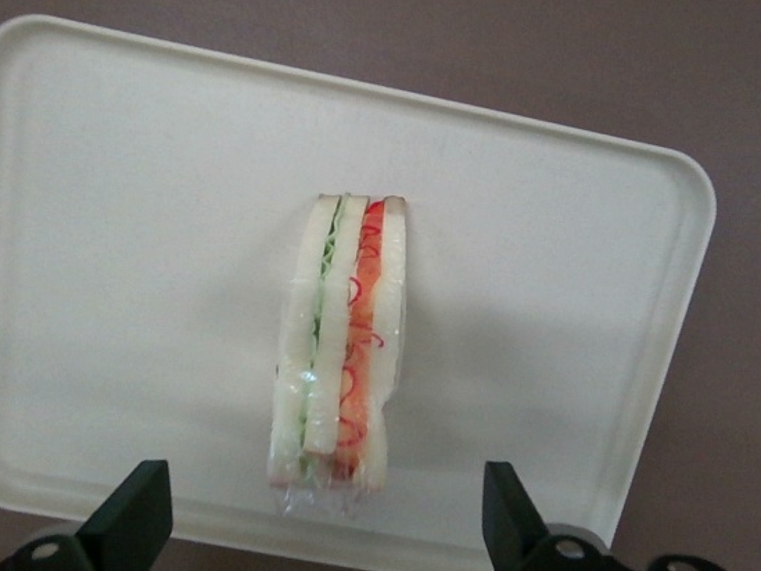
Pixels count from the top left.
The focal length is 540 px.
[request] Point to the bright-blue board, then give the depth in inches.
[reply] I can't spot any bright-blue board.
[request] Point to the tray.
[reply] 106,233
